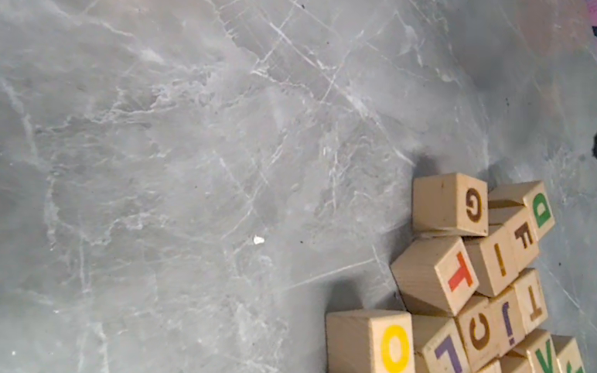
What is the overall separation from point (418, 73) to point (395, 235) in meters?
0.103

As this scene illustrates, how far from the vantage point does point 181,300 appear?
21.0cm

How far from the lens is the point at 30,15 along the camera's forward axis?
0.591 feet

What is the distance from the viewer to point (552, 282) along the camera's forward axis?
42.4 cm

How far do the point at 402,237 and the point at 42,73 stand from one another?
0.211 m

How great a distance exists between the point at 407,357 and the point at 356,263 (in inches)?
1.97

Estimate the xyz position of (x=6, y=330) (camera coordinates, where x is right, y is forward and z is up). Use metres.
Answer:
(-0.099, 0.164, -0.046)

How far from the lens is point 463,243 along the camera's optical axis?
29.8 cm

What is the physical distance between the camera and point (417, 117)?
13.22 inches

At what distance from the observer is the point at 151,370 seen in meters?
0.198

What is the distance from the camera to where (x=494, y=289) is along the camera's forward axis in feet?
1.020

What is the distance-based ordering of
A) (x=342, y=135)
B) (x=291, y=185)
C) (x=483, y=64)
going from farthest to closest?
(x=483, y=64), (x=342, y=135), (x=291, y=185)

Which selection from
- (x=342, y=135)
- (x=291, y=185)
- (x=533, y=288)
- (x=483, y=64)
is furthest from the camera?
(x=483, y=64)

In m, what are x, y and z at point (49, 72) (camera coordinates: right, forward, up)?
(-0.095, 0.183, 0.040)

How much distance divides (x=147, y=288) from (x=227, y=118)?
81mm

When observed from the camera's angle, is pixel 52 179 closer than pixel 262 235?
Yes

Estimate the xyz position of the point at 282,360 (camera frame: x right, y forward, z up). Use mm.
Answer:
(-10, 242, -74)

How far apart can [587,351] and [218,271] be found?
1.138 feet

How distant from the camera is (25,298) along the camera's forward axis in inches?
6.66

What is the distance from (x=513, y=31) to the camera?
0.436m

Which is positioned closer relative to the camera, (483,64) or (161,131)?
(161,131)

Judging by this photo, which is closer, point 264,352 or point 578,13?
point 264,352

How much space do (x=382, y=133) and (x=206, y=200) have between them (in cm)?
12.7
